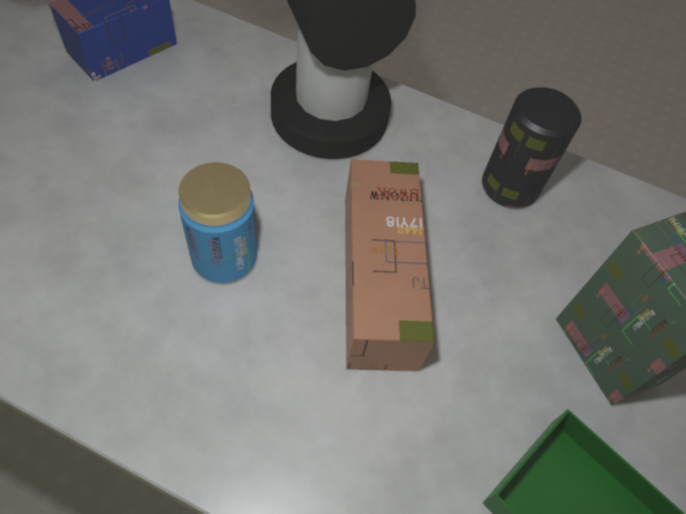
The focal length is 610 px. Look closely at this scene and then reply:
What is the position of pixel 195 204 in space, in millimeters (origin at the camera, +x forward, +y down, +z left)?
(508, -44, 122)

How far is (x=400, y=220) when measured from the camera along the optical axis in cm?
57.1

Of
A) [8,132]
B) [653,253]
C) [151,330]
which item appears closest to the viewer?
[653,253]

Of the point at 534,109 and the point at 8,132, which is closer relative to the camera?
the point at 534,109

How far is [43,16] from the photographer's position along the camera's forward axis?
0.775 m

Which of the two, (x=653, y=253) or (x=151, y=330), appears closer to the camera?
(x=653, y=253)

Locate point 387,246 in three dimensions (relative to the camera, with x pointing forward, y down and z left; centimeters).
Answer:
(55.4, -1.0, -4.0)

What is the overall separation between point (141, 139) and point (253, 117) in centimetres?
12.8

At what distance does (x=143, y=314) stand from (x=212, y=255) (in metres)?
0.092

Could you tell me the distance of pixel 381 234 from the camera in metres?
0.561

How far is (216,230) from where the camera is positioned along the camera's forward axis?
1.700 ft

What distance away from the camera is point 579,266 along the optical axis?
64.4 centimetres

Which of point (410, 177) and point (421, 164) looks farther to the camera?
point (421, 164)

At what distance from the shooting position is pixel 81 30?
0.668 m

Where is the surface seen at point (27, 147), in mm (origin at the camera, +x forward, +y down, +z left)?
(664, -118, 342)

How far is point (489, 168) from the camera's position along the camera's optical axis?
2.173 feet

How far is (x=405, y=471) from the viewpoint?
0.518 meters

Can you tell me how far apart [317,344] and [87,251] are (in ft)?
0.807

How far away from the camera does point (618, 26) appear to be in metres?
1.924

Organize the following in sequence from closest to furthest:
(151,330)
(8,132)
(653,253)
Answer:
(653,253), (151,330), (8,132)

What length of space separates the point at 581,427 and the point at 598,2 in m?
1.855

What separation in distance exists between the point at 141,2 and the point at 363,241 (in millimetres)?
399

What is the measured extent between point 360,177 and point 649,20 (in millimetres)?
1796
